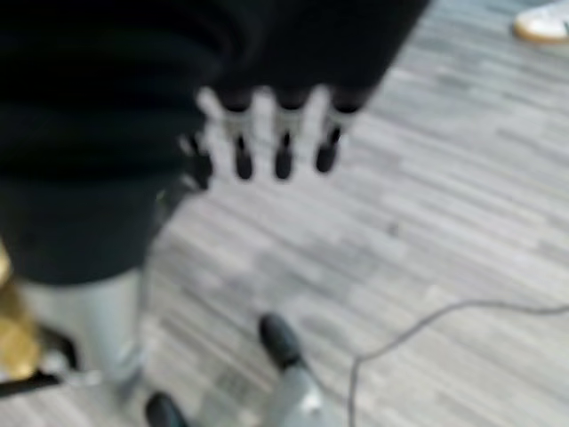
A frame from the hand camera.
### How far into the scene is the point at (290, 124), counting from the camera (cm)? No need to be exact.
15 centimeters

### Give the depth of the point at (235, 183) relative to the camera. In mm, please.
773 millimeters

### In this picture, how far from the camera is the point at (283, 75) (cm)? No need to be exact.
10 centimeters

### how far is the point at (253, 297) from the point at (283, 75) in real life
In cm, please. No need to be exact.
59 centimeters

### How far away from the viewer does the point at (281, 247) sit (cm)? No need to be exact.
69 centimeters

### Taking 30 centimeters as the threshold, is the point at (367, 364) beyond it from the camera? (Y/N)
Y

